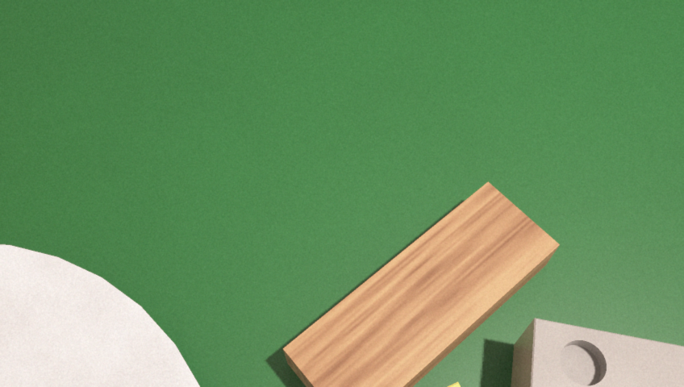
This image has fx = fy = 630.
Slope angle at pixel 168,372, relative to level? ~15 degrees
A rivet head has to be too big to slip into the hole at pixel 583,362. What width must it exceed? ~0.6 inches
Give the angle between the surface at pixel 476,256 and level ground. ~0 degrees
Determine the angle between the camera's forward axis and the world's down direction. ~30 degrees
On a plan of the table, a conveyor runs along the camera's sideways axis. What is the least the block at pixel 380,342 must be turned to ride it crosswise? ~50 degrees
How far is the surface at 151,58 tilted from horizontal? ~0 degrees
